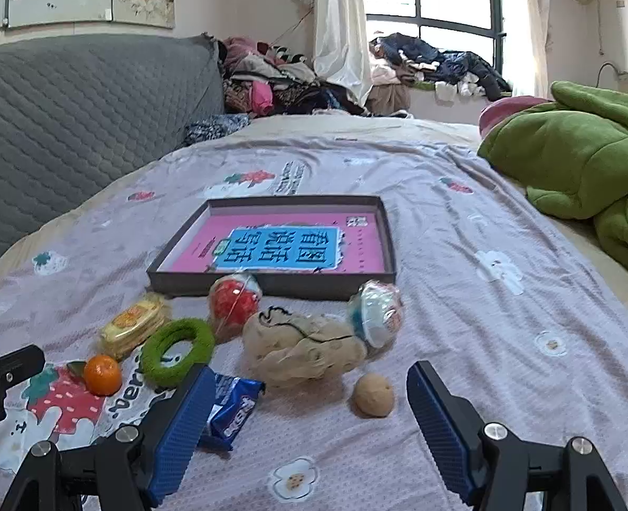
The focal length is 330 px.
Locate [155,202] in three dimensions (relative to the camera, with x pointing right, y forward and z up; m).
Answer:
(-0.343, 0.642, 0.121)

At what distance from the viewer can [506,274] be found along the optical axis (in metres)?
0.37

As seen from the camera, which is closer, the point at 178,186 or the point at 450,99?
the point at 178,186

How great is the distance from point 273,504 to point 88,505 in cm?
14.0

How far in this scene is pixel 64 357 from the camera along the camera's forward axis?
263mm

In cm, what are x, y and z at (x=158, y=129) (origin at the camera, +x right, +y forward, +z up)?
(-63.1, 114.8, 52.4)

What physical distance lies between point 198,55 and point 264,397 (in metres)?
1.82

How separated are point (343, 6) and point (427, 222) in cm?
244.7

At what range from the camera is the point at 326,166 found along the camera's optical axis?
749 mm

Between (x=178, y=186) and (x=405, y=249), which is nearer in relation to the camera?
(x=405, y=249)

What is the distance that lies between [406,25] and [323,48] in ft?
4.06

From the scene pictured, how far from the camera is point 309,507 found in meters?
0.16

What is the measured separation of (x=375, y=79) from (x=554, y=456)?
2.79m

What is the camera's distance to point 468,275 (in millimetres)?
373

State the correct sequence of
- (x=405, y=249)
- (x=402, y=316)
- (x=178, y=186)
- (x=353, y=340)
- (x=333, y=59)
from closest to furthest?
(x=353, y=340) → (x=402, y=316) → (x=405, y=249) → (x=178, y=186) → (x=333, y=59)

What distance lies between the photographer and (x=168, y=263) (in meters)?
0.42

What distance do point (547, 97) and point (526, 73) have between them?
0.27 meters

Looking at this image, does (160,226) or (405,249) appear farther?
(160,226)

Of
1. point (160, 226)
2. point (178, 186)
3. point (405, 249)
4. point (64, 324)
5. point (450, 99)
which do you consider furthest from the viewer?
point (450, 99)

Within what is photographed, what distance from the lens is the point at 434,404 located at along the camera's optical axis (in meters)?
0.09

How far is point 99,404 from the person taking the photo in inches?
8.73

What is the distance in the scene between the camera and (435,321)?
30.5 centimetres

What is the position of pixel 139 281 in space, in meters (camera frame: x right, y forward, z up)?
(-0.235, 0.390, -0.031)
